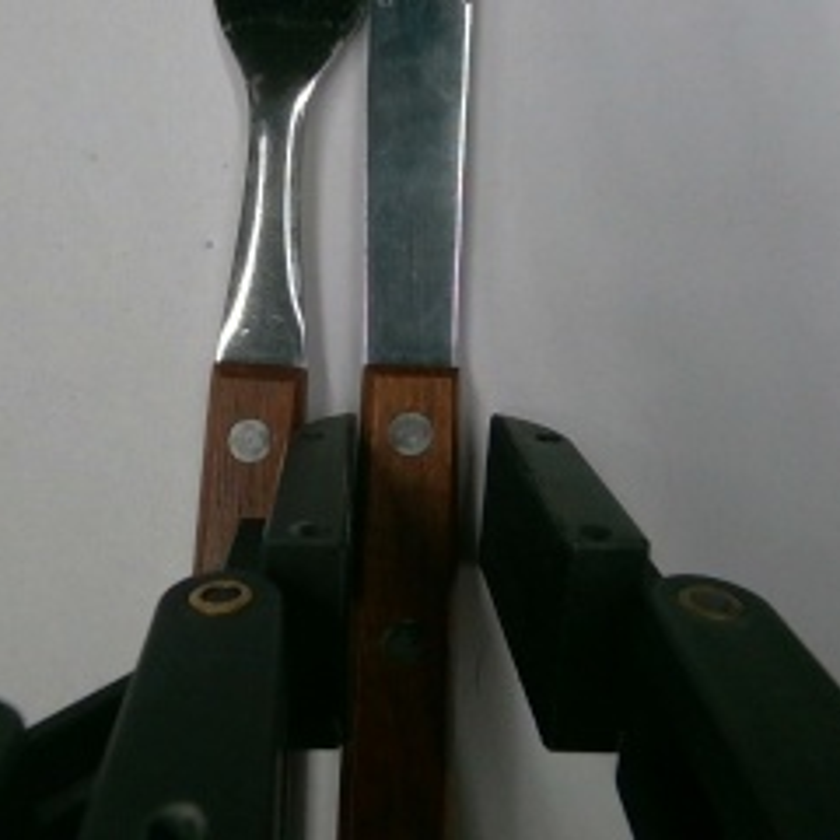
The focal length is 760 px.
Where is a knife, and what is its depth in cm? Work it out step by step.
Pixel: (411, 397)
Edge pixels: (362, 418), (456, 422)
Size in pixels = sqrt((456 - 362)^2 + (422 - 418)^2) = 94 px
True size ≈ 1.1 cm
Distance = focal length * true size / size in pixels = 760 * 1.1 / 94 = 8.9 cm
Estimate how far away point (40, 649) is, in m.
0.111
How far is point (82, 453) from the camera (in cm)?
11.2
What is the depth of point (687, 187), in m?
0.111
